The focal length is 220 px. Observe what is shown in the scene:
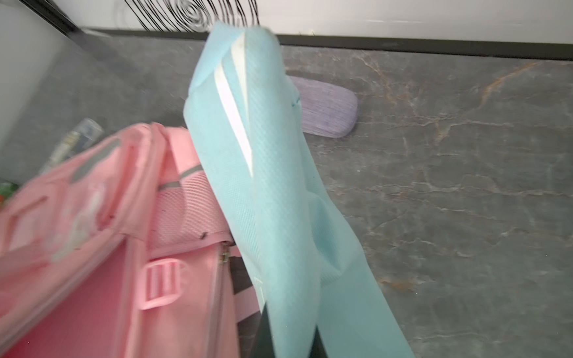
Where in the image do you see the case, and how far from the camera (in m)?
(328, 111), 0.264 m

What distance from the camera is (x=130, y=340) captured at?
7.29 inches

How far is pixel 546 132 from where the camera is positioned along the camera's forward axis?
0.760 ft

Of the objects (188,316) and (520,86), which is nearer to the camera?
(188,316)

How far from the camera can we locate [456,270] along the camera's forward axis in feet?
0.722

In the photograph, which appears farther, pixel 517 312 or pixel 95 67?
pixel 95 67

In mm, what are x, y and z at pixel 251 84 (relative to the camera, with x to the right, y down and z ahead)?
(-11, -28, 68)

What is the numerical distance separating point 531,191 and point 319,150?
0.219m

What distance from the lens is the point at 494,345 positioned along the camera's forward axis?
199 mm

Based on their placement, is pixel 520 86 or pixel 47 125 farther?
pixel 47 125

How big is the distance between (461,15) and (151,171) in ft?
1.370

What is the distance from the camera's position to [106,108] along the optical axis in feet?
1.412

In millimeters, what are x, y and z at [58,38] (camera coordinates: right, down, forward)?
(-610, -351, 574)

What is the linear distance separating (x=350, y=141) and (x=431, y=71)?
0.134 metres

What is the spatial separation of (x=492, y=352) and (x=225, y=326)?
24.1cm

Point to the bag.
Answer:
[79, 250]

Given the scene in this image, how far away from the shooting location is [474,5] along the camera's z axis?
0.259 m

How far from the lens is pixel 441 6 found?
0.892ft

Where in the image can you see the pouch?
[267, 182]

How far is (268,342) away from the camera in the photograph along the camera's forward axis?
2.47 inches
